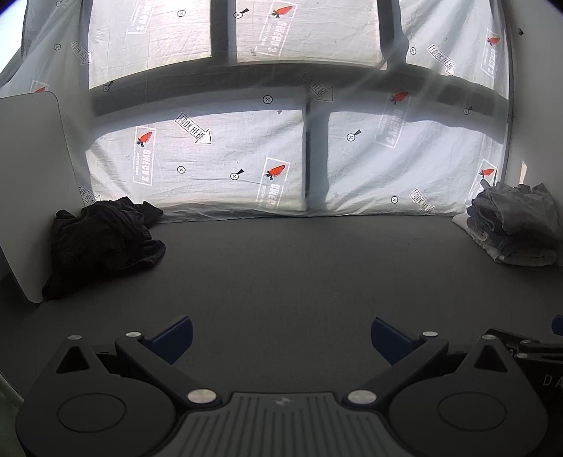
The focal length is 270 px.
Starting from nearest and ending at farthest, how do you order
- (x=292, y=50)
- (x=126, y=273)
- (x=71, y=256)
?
(x=71, y=256) → (x=126, y=273) → (x=292, y=50)

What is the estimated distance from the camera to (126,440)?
3.7 centimetres

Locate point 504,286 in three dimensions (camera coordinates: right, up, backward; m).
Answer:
(0.579, -0.133, -0.521)

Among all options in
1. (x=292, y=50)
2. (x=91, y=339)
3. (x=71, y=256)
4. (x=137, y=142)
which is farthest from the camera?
(x=137, y=142)

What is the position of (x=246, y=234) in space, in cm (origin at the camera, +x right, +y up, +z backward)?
(-10.4, -1.8, -80.6)

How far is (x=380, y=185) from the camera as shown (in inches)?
35.63

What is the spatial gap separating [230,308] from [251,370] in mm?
160

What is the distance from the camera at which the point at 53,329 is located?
1.382 ft

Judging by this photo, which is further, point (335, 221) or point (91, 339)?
point (335, 221)

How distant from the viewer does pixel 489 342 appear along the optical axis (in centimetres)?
7.2

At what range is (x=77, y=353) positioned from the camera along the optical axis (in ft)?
0.23

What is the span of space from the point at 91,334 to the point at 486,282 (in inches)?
36.54

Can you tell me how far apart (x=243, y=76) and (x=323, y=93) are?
0.816 feet

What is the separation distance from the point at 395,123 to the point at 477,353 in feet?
2.90

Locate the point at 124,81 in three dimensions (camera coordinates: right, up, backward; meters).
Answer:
(-0.523, 0.511, -0.710)

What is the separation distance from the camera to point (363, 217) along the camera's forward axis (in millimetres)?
907

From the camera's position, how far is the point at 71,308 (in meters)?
0.49

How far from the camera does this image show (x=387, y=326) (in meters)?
0.12

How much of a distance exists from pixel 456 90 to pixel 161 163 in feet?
3.50

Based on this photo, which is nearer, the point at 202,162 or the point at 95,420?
the point at 95,420

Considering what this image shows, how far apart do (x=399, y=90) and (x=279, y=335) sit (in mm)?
807

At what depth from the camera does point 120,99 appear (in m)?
0.73

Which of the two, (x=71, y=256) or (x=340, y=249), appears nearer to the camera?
(x=71, y=256)
